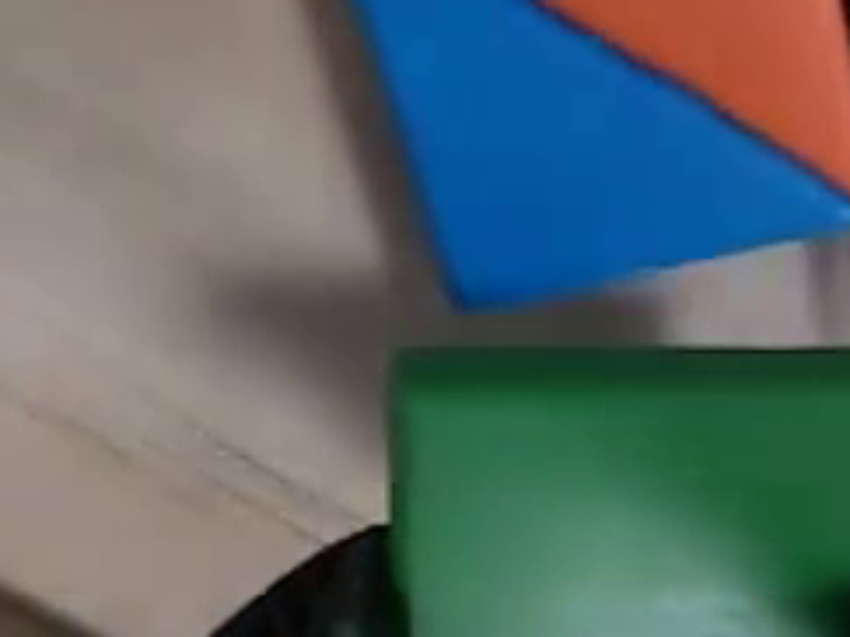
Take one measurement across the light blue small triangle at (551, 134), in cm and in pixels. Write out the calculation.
Physical span ~ 2.3 cm
Edges: (455, 297), (603, 47)
Span in the image = sqrt((603 - 455)**2 + (297 - 47)**2) = 291 px
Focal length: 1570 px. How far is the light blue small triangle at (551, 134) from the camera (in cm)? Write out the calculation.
Distance from the camera = focal length * physical span / span in the image = 1570 * 2.3 / 291 = 12.4 cm
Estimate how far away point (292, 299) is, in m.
0.136
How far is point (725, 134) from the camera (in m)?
0.119
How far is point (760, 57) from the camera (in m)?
0.117
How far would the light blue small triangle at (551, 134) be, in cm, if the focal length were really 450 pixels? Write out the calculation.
Distance from the camera = focal length * physical span / span in the image = 450 * 2.3 / 291 = 3.6 cm
